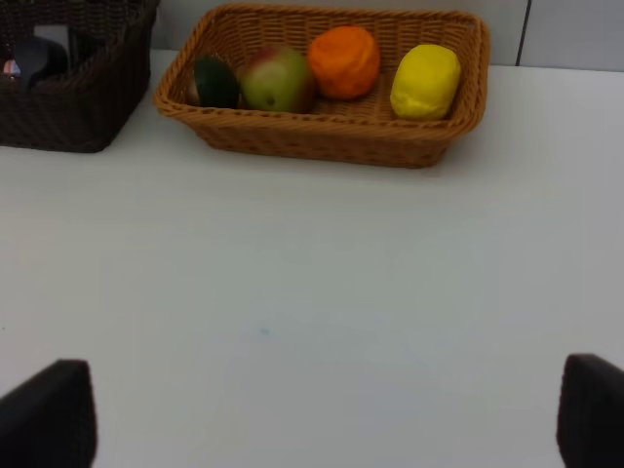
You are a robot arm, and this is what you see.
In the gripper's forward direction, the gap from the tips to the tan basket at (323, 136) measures 41.6 cm.
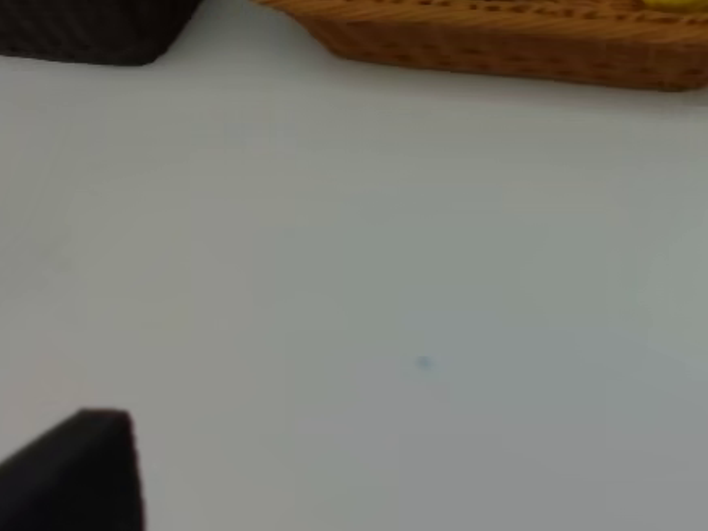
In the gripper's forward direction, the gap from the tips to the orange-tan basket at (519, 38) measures 41.5 cm.
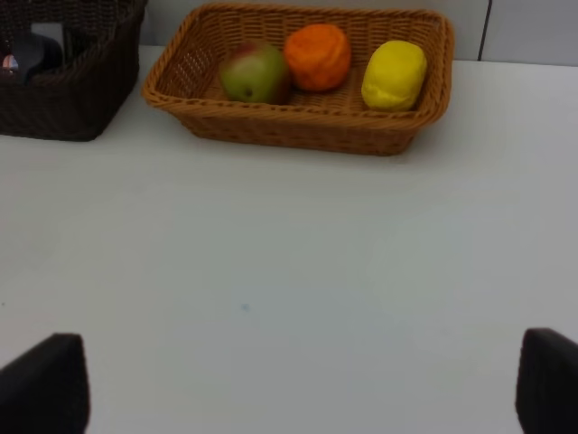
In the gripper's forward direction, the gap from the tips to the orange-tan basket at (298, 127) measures 41.9 cm.
